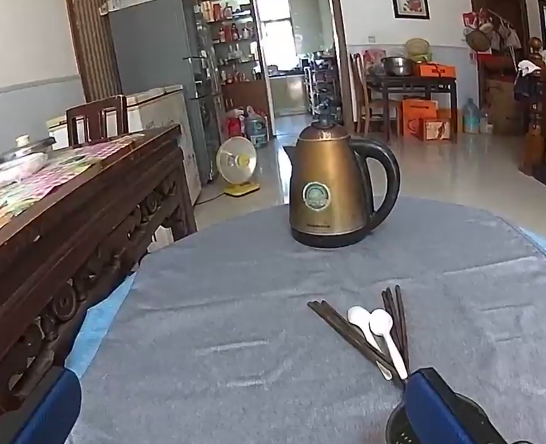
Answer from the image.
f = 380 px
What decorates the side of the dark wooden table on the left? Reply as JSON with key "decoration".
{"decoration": "carved scrollwork"}
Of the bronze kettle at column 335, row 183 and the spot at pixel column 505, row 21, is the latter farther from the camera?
Yes.
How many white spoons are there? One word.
Two
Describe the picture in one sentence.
A bronze-coloured electric kettle stands on a grey-covered table near chopsticks and white spoons in a dark container, with a carved wooden table and a home interior behind.
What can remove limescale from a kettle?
Vinegar or citric acid
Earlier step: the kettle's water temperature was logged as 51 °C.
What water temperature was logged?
51 °C
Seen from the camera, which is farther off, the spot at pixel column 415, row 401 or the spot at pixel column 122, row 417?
spot at pixel column 122, row 417
